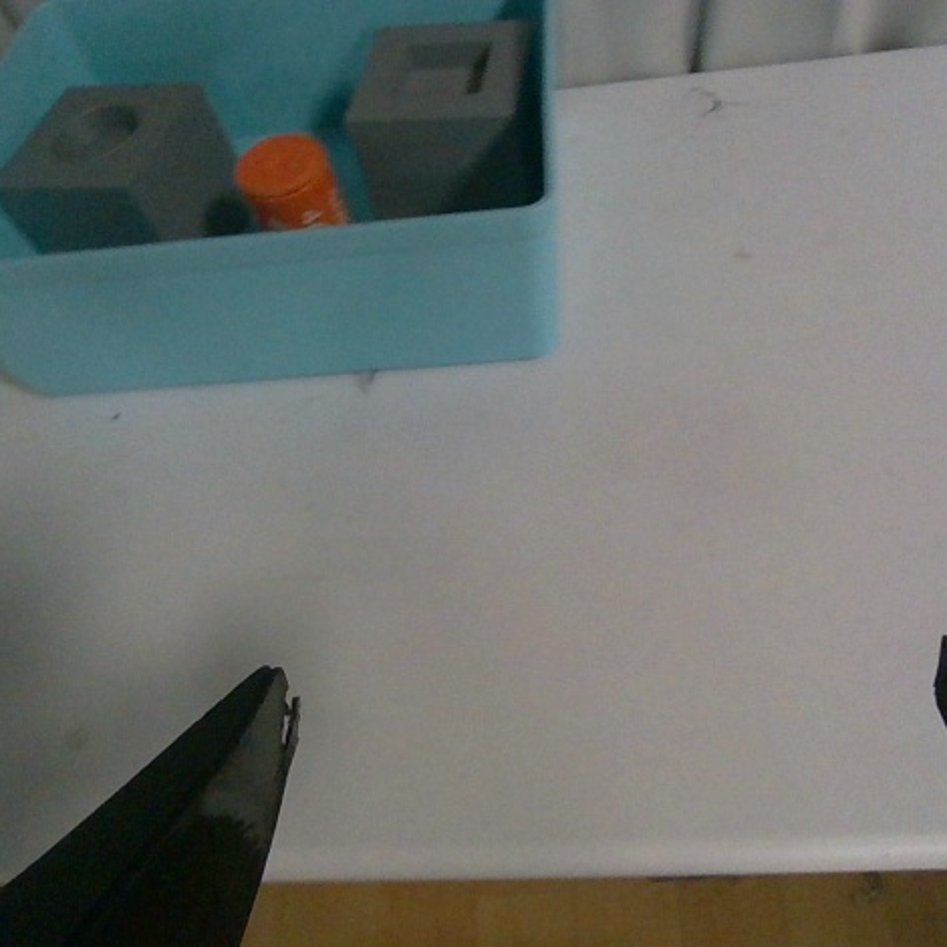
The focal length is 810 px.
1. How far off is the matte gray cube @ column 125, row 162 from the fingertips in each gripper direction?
20.8 centimetres left, then 1.3 centimetres up, then 35.8 centimetres forward
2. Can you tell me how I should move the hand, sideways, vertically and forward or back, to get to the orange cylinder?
12.3 centimetres left, then 1.0 centimetres up, then 34.0 centimetres forward
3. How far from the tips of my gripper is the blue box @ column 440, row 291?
29.3 centimetres
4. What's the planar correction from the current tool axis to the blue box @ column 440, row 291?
4.3 centimetres left, then 3.4 centimetres down
